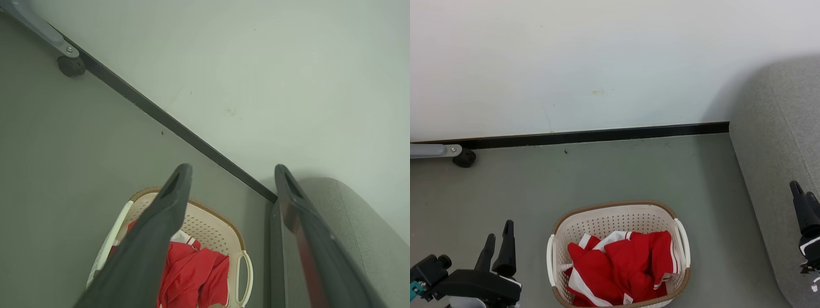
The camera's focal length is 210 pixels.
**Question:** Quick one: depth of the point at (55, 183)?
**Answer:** Around 45.9 cm

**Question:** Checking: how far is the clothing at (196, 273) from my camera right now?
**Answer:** Around 39.8 cm

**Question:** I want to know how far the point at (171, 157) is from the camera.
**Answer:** Around 68.2 cm

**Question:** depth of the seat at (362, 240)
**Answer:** Around 48.7 cm

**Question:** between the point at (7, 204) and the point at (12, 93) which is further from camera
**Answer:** The point at (12, 93)

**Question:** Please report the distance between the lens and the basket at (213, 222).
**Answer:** Around 49.7 cm

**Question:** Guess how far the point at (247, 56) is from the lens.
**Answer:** Around 53.4 cm

